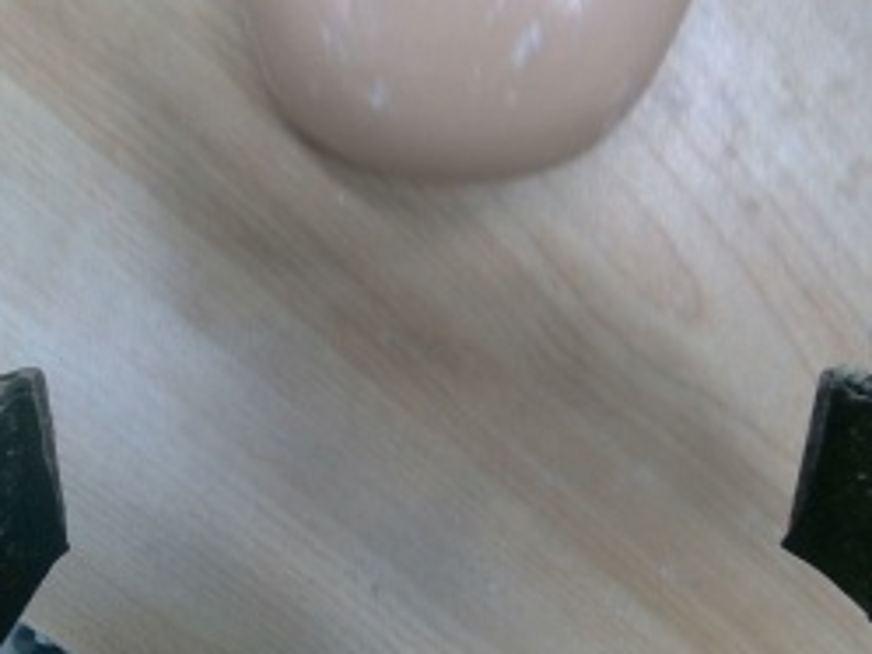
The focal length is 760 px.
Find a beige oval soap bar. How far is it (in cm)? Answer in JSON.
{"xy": [460, 64], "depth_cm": 8.6}
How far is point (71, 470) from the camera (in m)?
0.133
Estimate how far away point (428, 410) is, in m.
0.130
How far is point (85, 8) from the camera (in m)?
0.108
